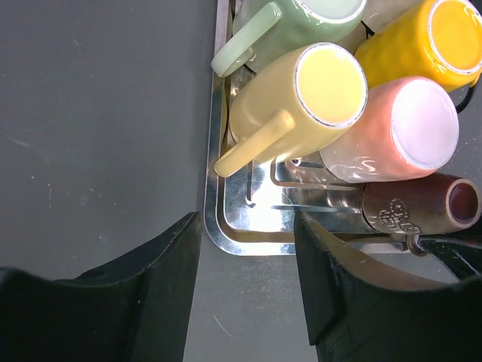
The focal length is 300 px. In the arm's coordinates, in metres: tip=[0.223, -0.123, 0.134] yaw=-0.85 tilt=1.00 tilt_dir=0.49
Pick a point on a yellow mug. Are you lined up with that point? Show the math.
Yellow mug: at (305, 99)
Going straight down, the gripper lands at: (204, 214)
Gap right in the image ≈ 0.042 m
Gap up in the image ≈ 0.071 m
Image right, in the arm's axes = (cos(yaw), sin(yaw)) = (cos(-0.85), sin(-0.85)) = (0.660, -0.751)
Image up, in the arm's axes = (-sin(yaw), cos(yaw)) = (0.751, 0.660)
Move = gap right * image right + gap up * image up = 0.042 * (0.660, -0.751) + 0.071 * (0.751, 0.660) = (0.081, 0.015) m
New position = tip + move = (0.223, -0.123) + (0.081, 0.015) = (0.304, -0.108) m
Distance to move = sqrt(0.081^2 + 0.015^2) = 0.082 m
Lined up (within 0.02 m)? 0.082 >= 0.02, so no
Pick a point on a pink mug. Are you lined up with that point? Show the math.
Pink mug: at (404, 137)
Going straight down, the gripper lands at: (204, 214)
Gap right in the image ≈ 0.134 m
Gap up in the image ≈ 0.058 m
Image right, in the arm's axes = (cos(yaw), sin(yaw)) = (cos(-0.85), sin(-0.85)) = (0.660, -0.751)
Image up, in the arm's axes = (-sin(yaw), cos(yaw)) = (0.751, 0.660)
Move = gap right * image right + gap up * image up = 0.134 * (0.660, -0.751) + 0.058 * (0.751, 0.660) = (0.132, -0.062) m
New position = tip + move = (0.223, -0.123) + (0.132, -0.062) = (0.355, -0.185) m
Distance to move = sqrt(0.132^2 + (-0.062)^2) = 0.146 m
Lined up (within 0.02 m)? 0.146 >= 0.02, so no
